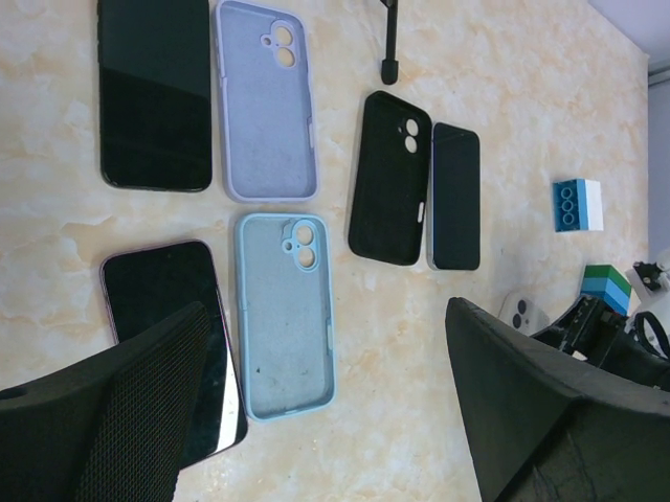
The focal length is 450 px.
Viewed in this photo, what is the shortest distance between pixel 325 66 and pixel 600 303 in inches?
12.49

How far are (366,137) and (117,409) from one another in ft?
1.152

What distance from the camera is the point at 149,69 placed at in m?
0.296

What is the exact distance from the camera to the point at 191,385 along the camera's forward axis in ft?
0.417

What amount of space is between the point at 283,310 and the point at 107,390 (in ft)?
0.876

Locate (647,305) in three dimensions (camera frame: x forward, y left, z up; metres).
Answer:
(0.408, -0.282, -0.050)

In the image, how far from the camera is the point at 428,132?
17.52 inches

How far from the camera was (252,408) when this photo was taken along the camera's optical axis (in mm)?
327

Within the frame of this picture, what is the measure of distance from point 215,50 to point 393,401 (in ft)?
1.059

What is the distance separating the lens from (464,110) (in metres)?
0.485

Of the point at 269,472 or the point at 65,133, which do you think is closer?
the point at 65,133

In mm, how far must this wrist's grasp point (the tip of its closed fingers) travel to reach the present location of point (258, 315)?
194

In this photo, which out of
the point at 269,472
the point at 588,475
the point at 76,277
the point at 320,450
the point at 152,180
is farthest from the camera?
the point at 320,450

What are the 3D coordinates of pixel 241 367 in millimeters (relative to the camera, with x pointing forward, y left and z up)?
(322, 67, -83)

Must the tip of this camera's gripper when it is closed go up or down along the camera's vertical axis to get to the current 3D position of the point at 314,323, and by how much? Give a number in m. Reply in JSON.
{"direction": "down", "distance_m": 0.038}

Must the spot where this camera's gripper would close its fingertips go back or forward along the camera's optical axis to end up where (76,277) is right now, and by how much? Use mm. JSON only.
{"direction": "forward", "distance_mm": 122}

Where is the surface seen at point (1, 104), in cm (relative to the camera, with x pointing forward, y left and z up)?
(25.4, 19.2, 8.5)

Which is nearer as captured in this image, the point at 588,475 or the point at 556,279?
the point at 588,475

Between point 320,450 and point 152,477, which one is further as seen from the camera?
point 320,450

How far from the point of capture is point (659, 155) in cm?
78.5

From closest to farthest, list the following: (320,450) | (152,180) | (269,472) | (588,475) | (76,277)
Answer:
(588,475) < (76,277) < (152,180) < (269,472) < (320,450)

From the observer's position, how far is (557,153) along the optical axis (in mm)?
586

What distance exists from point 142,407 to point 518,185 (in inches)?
20.52

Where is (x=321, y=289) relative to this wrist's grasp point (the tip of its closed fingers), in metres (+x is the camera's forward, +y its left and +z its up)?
(0.216, 0.009, -0.011)

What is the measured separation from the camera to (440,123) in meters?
0.448

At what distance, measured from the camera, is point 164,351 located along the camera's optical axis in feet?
0.345

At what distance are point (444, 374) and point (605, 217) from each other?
1.270ft
